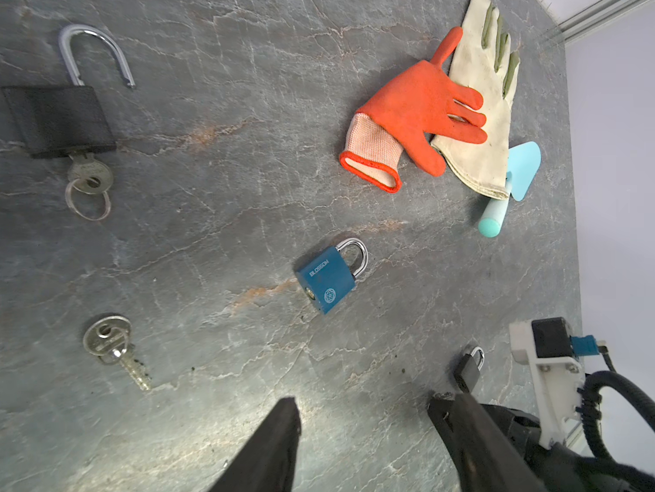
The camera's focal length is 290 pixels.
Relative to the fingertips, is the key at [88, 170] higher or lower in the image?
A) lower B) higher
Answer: B) higher
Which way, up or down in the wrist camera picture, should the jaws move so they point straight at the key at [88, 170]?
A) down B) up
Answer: B) up
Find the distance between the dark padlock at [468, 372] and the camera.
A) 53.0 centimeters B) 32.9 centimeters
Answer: B) 32.9 centimeters
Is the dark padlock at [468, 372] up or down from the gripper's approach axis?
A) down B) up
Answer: A) down
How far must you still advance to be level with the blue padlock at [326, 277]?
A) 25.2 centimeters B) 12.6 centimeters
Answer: B) 12.6 centimeters
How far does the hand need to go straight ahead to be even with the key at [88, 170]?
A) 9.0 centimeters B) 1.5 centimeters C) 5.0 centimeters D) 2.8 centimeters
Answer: A) 9.0 centimeters
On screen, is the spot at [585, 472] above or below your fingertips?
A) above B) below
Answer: B) below
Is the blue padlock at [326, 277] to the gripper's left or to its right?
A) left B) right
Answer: A) left
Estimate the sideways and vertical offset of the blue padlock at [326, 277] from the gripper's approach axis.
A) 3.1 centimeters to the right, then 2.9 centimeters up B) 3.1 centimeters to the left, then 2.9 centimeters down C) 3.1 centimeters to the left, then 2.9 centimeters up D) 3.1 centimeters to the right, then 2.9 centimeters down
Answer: B) 3.1 centimeters to the left, then 2.9 centimeters down
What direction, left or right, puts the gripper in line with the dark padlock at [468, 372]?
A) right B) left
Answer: A) right
